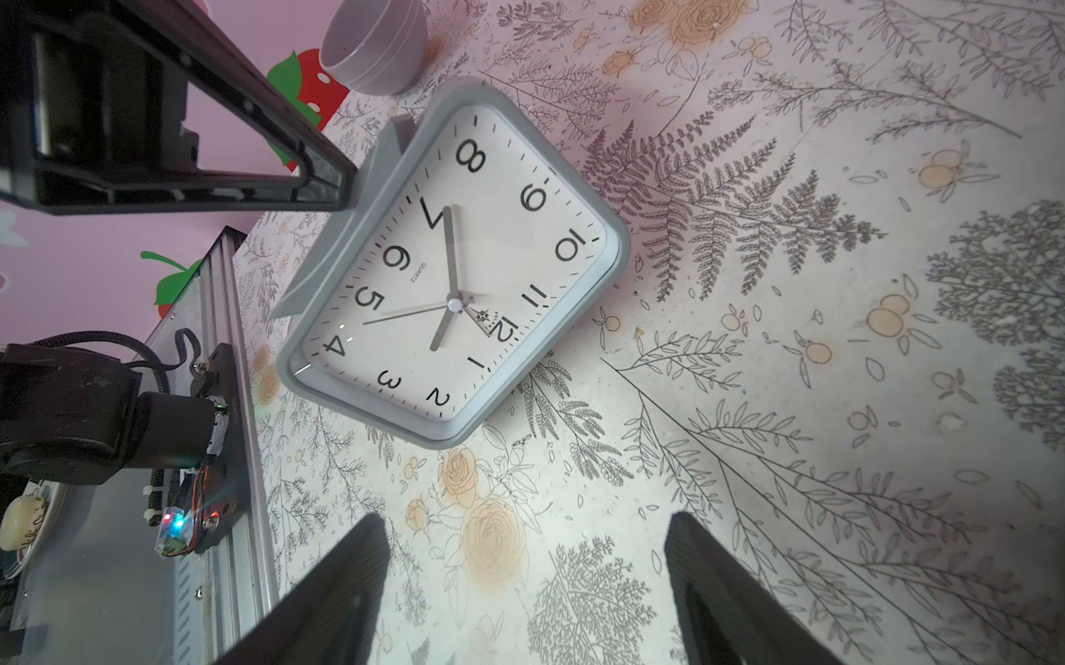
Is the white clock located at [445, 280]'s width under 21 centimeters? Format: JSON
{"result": true}

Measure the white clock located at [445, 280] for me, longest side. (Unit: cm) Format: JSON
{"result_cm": 13.8}

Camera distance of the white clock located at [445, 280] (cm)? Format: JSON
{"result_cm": 15.7}

